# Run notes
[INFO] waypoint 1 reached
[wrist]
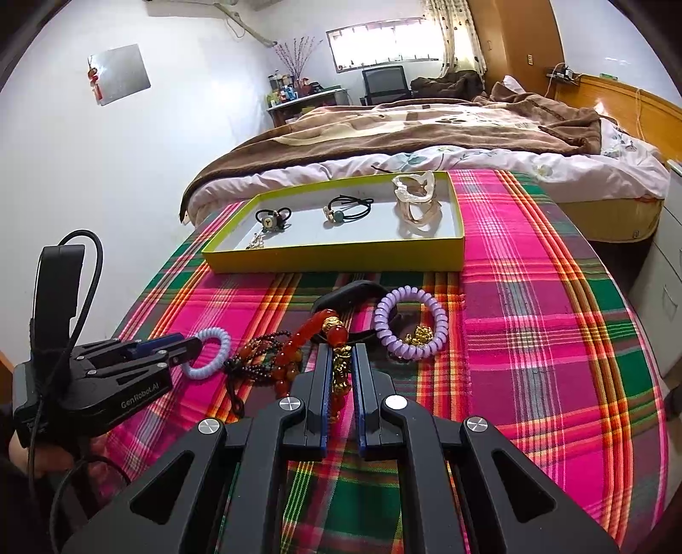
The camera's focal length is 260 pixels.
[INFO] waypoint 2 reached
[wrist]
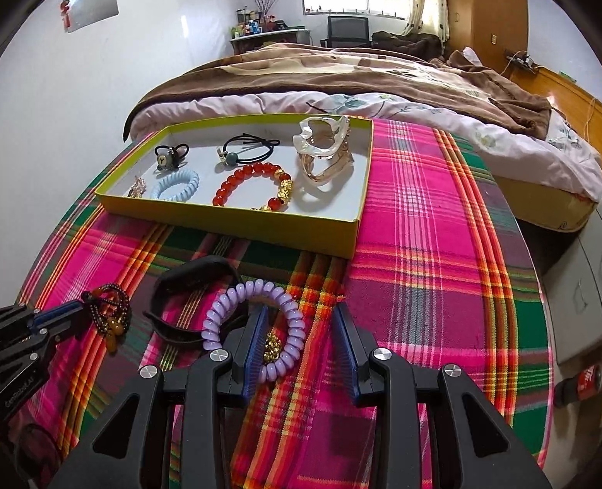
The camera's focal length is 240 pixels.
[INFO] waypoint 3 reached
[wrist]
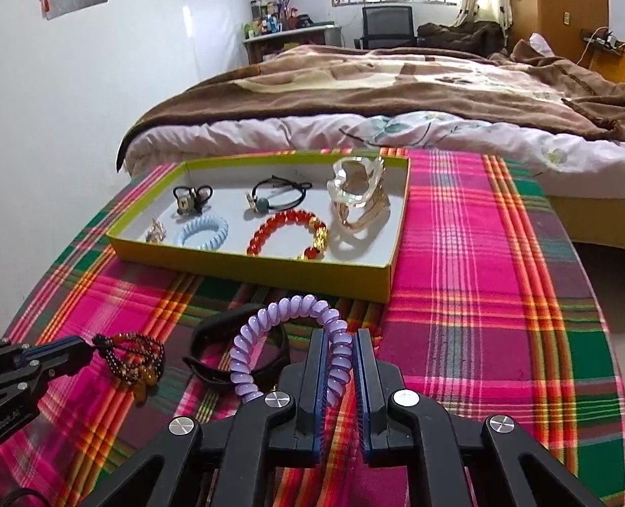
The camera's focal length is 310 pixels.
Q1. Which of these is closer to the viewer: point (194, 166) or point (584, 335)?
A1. point (584, 335)

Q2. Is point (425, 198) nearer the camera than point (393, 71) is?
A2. yep

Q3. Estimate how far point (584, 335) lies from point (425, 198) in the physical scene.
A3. 188 mm

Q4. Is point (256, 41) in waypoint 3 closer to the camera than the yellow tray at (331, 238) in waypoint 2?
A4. nope

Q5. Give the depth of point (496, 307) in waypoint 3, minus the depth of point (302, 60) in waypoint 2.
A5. -619 mm

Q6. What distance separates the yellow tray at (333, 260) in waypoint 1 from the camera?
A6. 230 mm

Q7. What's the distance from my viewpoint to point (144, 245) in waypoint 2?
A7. 173 mm

